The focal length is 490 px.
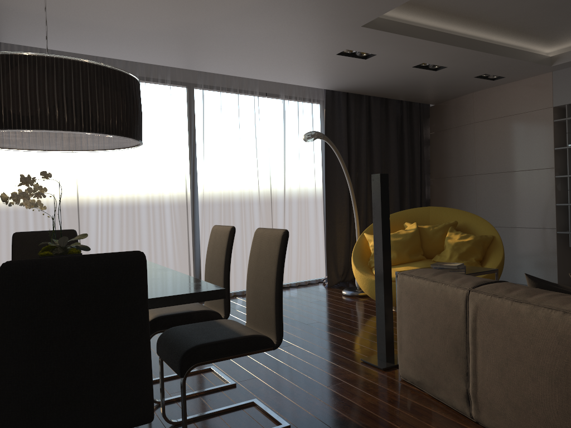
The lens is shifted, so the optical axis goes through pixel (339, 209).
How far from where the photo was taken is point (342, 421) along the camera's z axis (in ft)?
7.99

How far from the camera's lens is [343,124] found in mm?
6413

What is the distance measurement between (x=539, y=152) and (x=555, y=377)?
175 inches

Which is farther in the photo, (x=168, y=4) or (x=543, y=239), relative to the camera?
(x=543, y=239)

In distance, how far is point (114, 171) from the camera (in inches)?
199

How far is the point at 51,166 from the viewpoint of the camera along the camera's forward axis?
182 inches

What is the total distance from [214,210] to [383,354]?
10.4 ft

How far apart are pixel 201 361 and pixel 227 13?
2.56 meters

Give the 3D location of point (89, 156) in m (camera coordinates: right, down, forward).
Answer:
(-2.50, -0.53, 4.91)

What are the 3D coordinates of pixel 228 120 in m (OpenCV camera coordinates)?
(-1.33, -1.06, 5.86)

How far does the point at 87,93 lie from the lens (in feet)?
6.73

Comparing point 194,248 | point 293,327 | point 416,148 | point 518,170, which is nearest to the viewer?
point 293,327

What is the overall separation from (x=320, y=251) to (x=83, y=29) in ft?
12.8

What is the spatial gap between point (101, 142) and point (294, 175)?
4.06m

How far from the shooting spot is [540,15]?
14.3ft

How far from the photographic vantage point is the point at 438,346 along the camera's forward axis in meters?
2.51

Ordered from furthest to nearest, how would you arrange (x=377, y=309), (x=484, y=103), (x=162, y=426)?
(x=484, y=103)
(x=377, y=309)
(x=162, y=426)

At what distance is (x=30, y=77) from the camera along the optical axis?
193 cm

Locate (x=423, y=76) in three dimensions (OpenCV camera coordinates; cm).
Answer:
(97, -153, 564)

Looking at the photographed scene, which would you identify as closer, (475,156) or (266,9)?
(266,9)

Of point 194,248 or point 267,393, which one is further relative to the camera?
point 194,248

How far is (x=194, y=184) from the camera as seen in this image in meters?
5.59

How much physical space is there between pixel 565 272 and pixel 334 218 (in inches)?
112
